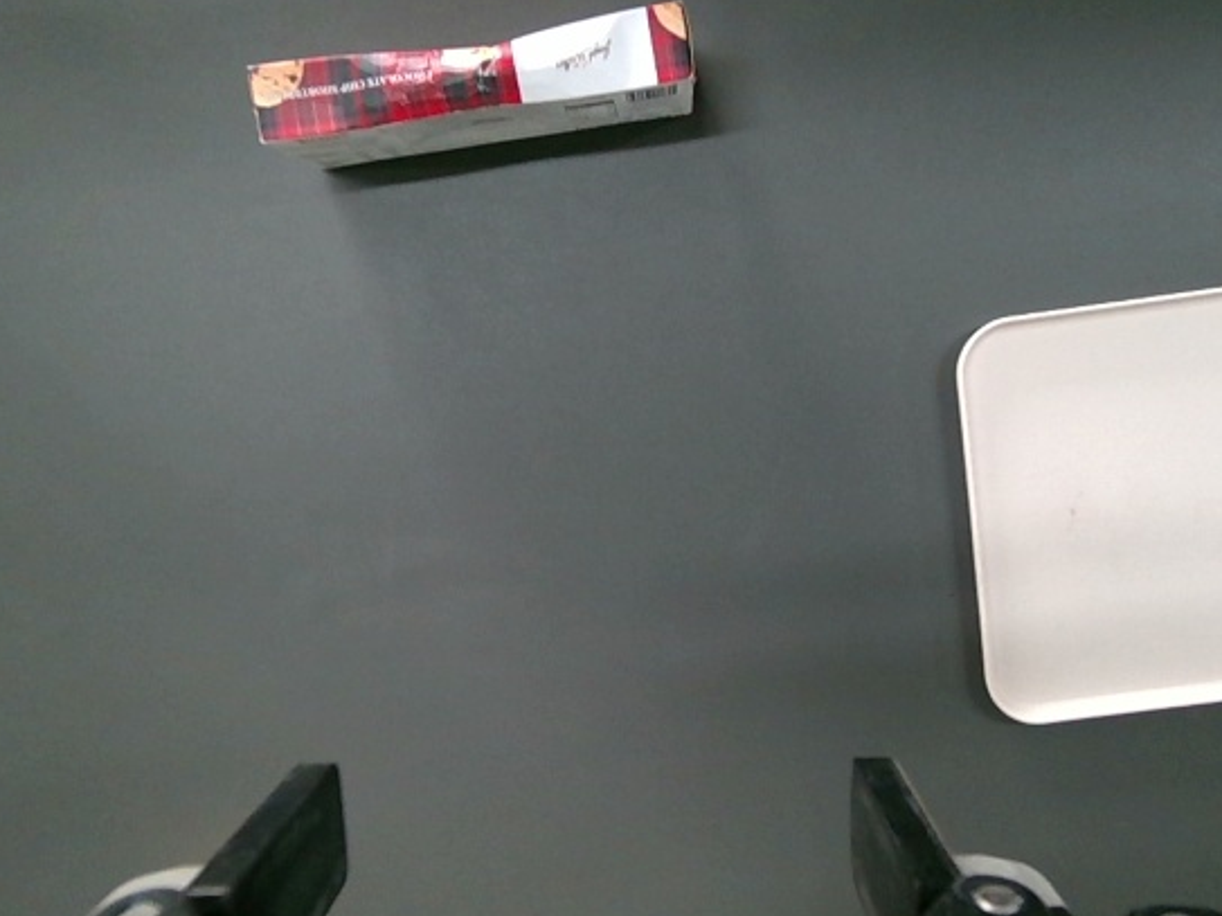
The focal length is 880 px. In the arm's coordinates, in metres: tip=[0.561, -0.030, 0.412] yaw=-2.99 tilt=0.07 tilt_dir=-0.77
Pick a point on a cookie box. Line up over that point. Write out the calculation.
Cookie box: at (475, 86)
Going straight down, the gripper lands at: (657, 495)
Error right in the picture ≈ -0.088 m
Error up in the picture ≈ 0.225 m
Picture right, in the arm's axes = (cos(yaw), sin(yaw)) = (cos(-2.99), sin(-2.99)) = (-0.989, -0.151)
Picture up, in the arm's axes = (-sin(yaw), cos(yaw)) = (0.151, -0.989)
Move = error right × picture right + error up × picture up = -0.088 × (-0.989, -0.151) + 0.225 × (0.151, -0.989) = (0.121, -0.209) m
Target = tip + move = (0.561, -0.030) + (0.121, -0.209) = (0.682, -0.239) m
Distance to move = √(0.121² + (-0.209)²) = 0.241 m
Already lined up (within 0.02 m)? 0.241 ≥ 0.02, so no
